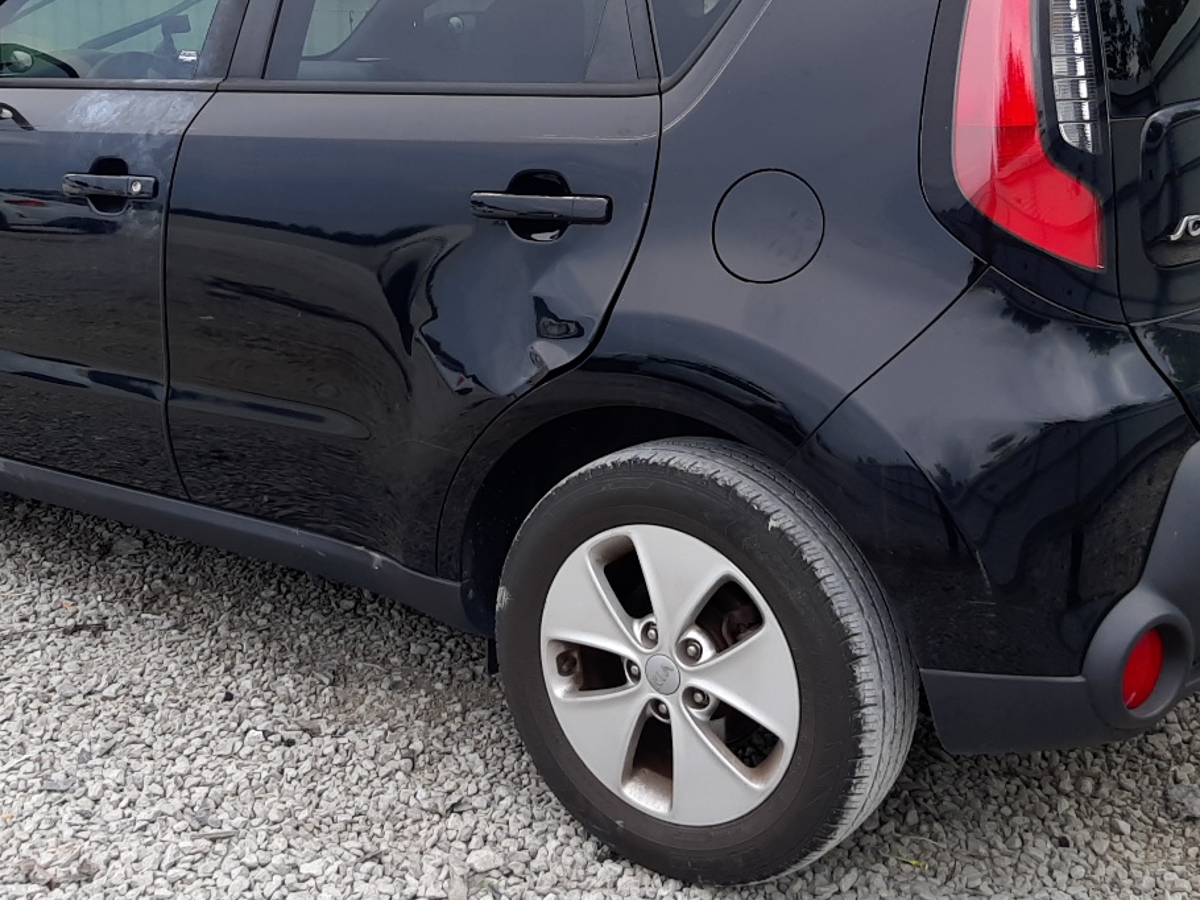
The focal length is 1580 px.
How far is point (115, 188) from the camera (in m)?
2.910
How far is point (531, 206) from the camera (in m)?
2.319
